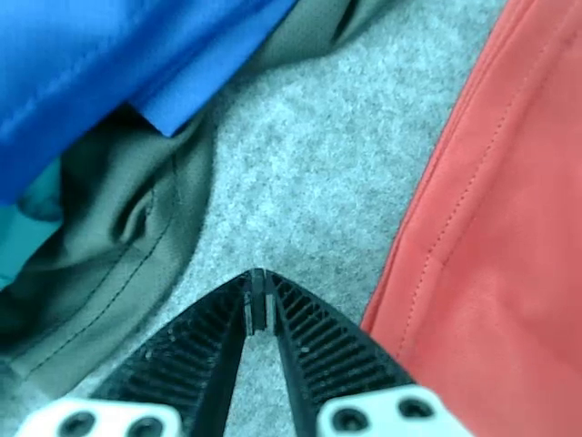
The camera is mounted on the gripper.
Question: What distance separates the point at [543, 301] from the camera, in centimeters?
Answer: Approx. 14.0 centimeters

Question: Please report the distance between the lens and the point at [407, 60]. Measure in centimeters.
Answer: Approx. 13.5 centimeters

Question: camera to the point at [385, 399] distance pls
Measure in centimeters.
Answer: Approx. 7.5 centimeters

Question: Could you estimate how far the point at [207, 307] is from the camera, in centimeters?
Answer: Approx. 10.6 centimeters

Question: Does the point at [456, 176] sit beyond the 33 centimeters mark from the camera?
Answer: No

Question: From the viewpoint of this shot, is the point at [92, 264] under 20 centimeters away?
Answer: Yes

